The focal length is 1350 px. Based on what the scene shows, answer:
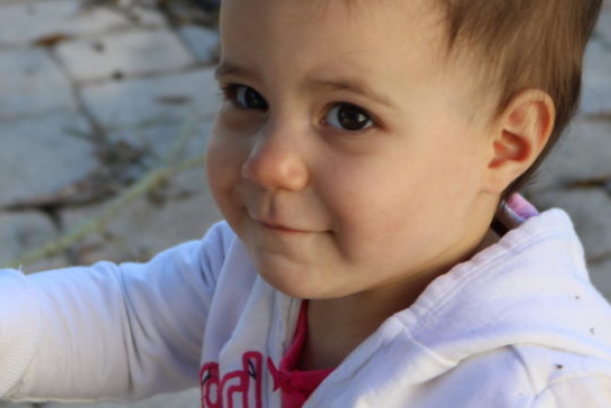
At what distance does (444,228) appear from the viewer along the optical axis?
4.08 ft

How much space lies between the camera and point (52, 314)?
1393 millimetres

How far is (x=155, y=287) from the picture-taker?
1.47 m

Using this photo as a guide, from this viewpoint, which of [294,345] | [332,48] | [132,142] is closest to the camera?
[332,48]

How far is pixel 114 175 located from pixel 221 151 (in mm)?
1671

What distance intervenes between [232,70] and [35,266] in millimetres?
1455

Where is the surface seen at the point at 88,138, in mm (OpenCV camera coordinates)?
(-480, -145, 2969)

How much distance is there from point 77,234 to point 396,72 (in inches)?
61.0

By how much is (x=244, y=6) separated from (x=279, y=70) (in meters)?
0.07

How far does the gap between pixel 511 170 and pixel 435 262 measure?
11 cm

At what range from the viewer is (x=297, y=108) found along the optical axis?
115cm

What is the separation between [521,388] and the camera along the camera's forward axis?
3.73 ft

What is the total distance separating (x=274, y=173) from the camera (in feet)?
3.74

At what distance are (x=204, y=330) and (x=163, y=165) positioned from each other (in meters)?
1.43

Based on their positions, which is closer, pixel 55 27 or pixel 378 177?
pixel 378 177

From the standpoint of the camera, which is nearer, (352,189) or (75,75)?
(352,189)

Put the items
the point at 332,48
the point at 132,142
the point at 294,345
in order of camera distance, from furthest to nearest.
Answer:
the point at 132,142
the point at 294,345
the point at 332,48

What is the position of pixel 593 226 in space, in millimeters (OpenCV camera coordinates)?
(564, 45, 2679)

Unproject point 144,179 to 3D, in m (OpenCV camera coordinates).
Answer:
(-0.33, -0.05, 2.79)

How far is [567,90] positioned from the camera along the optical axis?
4.20ft

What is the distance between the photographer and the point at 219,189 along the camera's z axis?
3.98 feet

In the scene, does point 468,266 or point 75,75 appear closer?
point 468,266

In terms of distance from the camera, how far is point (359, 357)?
1.22 metres
